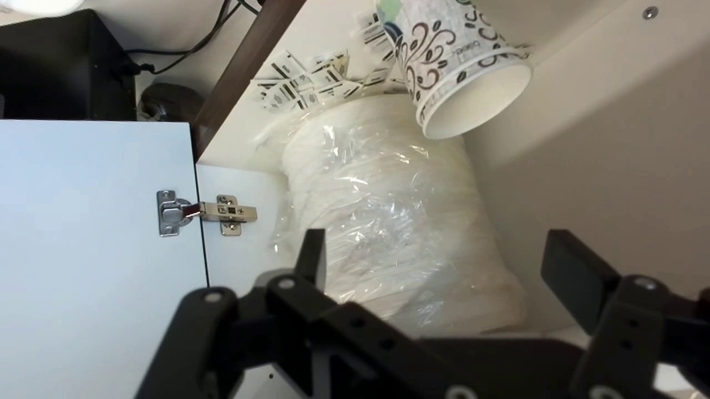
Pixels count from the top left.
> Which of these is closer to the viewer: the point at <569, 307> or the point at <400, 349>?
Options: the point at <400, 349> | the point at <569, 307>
the point at <400, 349>
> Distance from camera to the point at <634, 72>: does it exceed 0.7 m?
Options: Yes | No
No
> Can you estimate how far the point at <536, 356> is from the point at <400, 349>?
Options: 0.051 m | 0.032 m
0.032 m
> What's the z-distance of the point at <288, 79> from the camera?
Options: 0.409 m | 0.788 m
0.409 m
